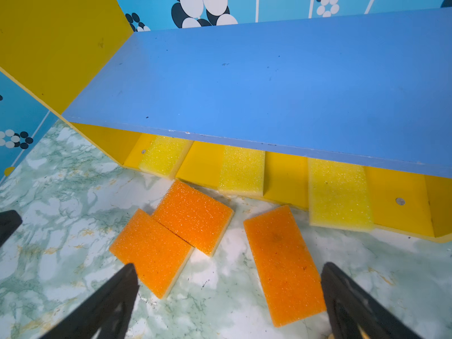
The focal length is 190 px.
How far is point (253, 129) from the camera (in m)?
0.187
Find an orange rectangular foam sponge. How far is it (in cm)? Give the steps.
Location: (289, 277)
Opposite edges: (258, 273), (311, 257)
Apparent size = √((311 - 258)² + (273 - 257)²) = 55 px
Physical size ≈ 6.6 cm
Depth = focal length · physical size / apparent size = 190 · 6.6 / 55 = 22.8 cm
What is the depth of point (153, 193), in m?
0.344
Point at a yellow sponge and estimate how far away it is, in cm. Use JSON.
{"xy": [340, 208], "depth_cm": 24.1}
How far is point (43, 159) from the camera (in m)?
0.455
